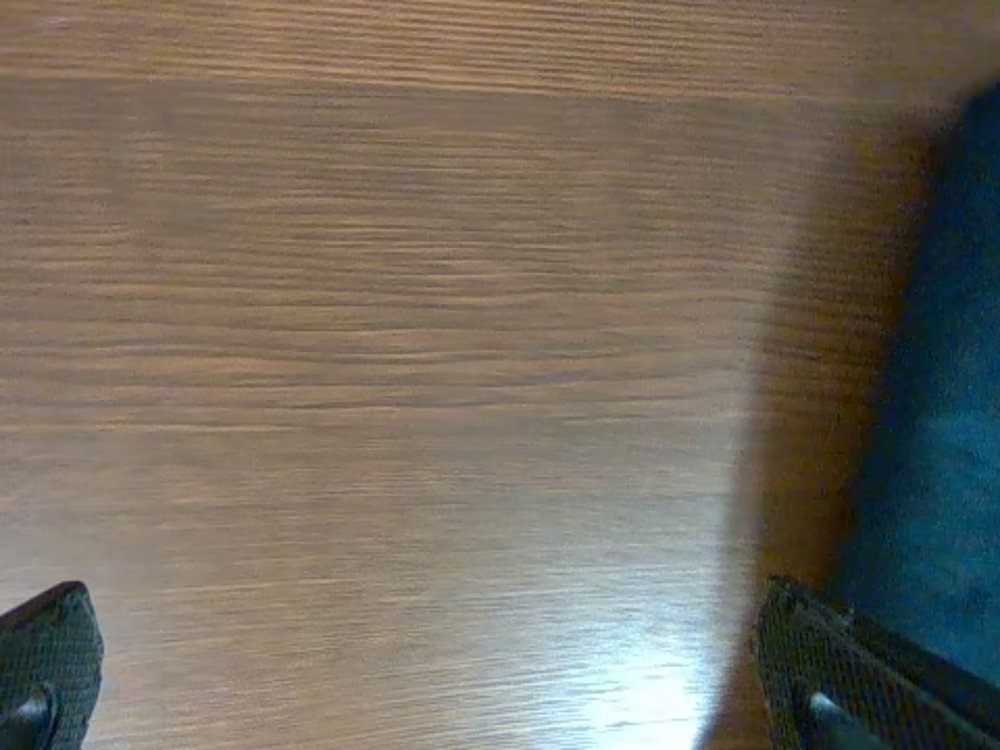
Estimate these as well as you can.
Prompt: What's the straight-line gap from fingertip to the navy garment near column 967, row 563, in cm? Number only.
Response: 20.7

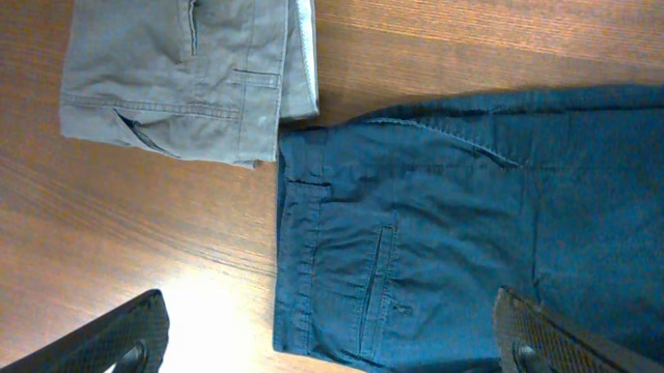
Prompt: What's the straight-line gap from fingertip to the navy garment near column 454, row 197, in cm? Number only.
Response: 24.7

